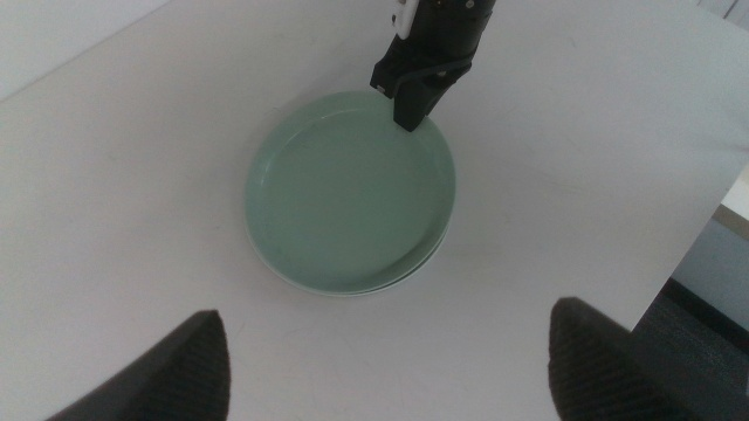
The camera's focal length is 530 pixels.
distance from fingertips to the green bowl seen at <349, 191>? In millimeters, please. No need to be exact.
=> The gap from the gripper tips to the green bowl seen at <349, 191> is around 372 millimeters.
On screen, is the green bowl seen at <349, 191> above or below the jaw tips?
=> In the camera image, the green bowl seen at <349, 191> is above the jaw tips.
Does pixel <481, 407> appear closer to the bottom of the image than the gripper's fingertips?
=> Yes.
